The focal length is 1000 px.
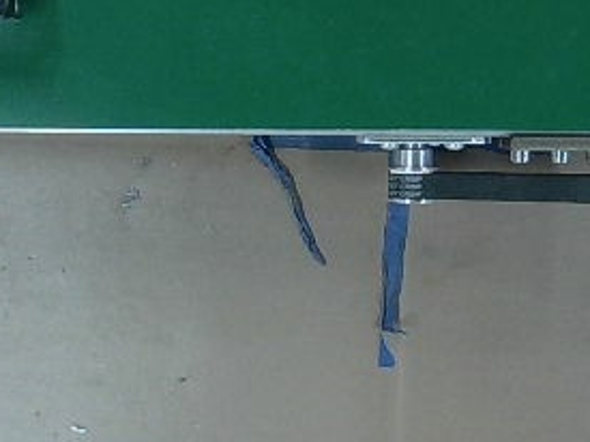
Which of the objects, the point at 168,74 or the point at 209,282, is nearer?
the point at 168,74

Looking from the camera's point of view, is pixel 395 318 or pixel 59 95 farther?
pixel 395 318

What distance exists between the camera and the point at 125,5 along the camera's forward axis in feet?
1.200

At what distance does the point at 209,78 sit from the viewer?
1.201 feet

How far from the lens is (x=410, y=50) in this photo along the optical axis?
364 mm

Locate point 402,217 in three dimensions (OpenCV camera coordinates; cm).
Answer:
(4.7, -0.1, 44.1)

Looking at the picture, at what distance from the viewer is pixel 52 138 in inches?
17.38

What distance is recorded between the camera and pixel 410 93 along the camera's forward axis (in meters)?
0.365

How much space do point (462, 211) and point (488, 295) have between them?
1.56 inches

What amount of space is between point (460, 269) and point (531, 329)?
1.67 inches

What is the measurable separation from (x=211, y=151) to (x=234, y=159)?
1.1cm

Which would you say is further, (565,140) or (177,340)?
(177,340)

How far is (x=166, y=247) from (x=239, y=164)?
49mm

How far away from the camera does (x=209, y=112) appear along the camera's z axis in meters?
0.366

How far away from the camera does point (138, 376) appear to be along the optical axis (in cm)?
45.0

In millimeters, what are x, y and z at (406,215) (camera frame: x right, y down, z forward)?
(49, -2, 441)

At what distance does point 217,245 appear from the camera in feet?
1.456

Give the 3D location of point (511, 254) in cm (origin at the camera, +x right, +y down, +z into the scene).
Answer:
(9.6, 1.5, 44.1)

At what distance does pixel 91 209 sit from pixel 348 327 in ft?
0.411

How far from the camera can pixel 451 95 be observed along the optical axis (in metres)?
0.365

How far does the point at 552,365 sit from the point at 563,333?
15 mm
